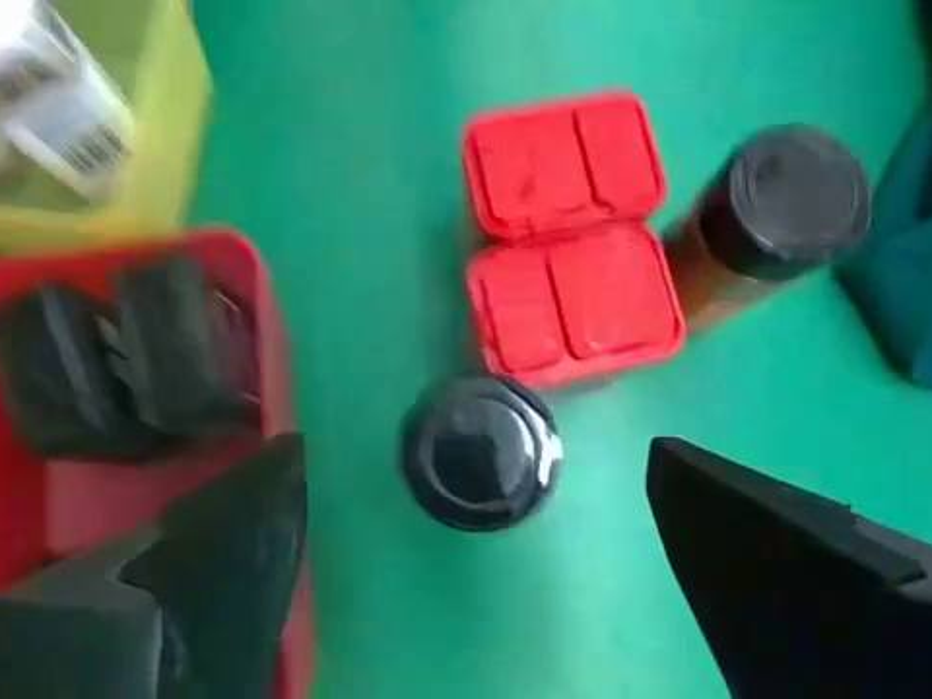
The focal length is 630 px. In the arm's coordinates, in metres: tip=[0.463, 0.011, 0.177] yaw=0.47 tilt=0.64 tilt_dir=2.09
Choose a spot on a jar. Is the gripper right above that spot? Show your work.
Jar: at (775, 222)
Spot straight below the gripper: (472, 488)
Error right in the image ≈ 0.091 m
Error up in the image ≈ 0.076 m
Image right, in the arm's axes = (cos(yaw), sin(yaw)) = (cos(0.47), sin(0.47)) = (0.892, 0.453)
Image up, in the arm's axes = (-sin(yaw), cos(yaw)) = (-0.453, 0.892)
Move = error right × image right + error up × image up = 0.091 × (0.892, 0.453) + 0.076 × (-0.453, 0.892) = (0.047, 0.109) m
Target = tip + move = (0.463, 0.011) + (0.047, 0.109) = (0.510, 0.120) m
Distance to move = √(0.047² + 0.109²) = 0.119 m
Lined up (within 0.02 m)? 0.119 ≥ 0.02, so no
